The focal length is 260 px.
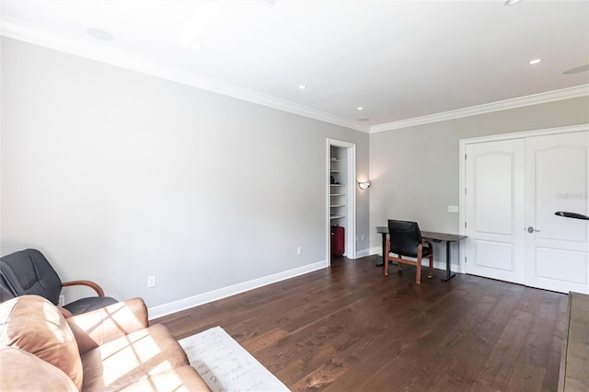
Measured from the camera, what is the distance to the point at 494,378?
199cm

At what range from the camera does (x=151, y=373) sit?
144 cm

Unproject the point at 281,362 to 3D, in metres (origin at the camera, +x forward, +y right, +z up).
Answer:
(2.18, -0.11, -1.39)

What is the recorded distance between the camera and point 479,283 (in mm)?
3994

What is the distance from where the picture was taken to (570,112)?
3.57 metres

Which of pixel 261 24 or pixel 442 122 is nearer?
pixel 261 24

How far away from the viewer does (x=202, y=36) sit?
2346 millimetres

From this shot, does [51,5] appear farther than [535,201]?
No

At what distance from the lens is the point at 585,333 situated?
153cm

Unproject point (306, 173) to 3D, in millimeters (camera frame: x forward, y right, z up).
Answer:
(4465, 213, 386)

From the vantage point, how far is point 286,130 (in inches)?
163

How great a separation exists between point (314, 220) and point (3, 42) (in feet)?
13.3

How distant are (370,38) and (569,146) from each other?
3.38 m

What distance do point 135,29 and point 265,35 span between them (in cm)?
111

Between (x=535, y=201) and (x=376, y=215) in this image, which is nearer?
(x=535, y=201)

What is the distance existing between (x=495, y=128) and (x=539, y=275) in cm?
230

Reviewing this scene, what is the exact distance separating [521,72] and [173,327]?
15.8 feet

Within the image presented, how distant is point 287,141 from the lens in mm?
4152

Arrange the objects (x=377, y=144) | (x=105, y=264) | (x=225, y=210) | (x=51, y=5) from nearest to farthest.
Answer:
(x=51, y=5) < (x=105, y=264) < (x=225, y=210) < (x=377, y=144)

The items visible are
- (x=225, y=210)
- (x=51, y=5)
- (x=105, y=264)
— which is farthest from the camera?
(x=225, y=210)

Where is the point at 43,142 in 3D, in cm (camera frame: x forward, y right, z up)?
(231, -222, 48)

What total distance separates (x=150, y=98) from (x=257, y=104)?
1.40 m

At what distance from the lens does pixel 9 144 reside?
2.17m
